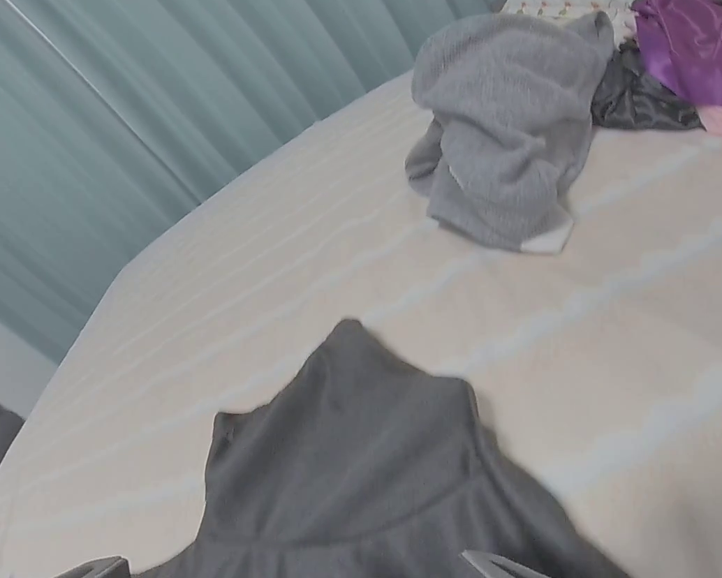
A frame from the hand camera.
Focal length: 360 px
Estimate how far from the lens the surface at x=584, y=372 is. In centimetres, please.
16.0
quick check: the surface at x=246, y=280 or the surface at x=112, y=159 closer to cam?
surface at x=246, y=280
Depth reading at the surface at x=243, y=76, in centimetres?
118.1
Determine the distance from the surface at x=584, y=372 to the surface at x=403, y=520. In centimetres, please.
10.9
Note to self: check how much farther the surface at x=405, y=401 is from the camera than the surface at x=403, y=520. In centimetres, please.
4.1
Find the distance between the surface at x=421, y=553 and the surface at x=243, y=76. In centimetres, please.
142.5
